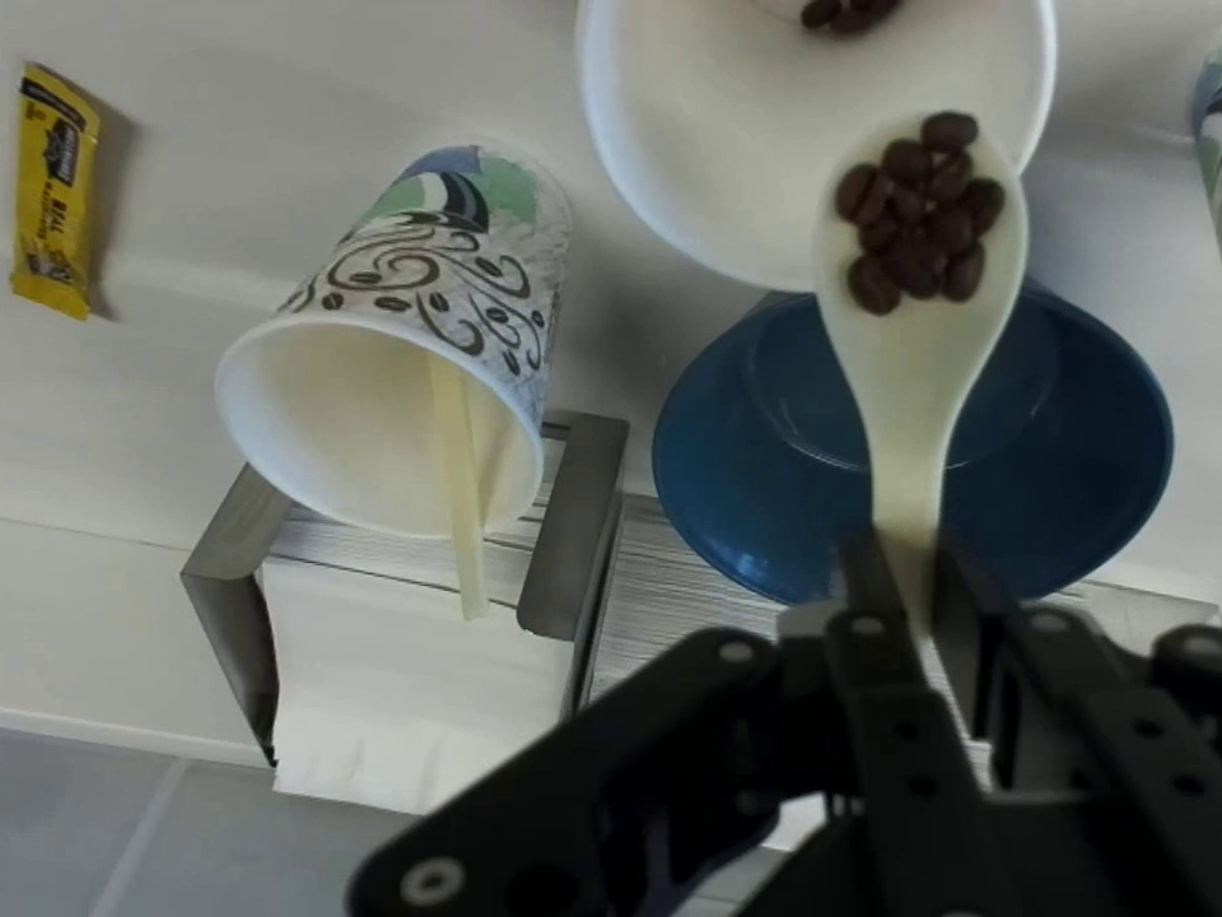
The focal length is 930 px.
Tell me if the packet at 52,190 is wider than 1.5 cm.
yes
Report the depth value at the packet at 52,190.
around 32.8 cm
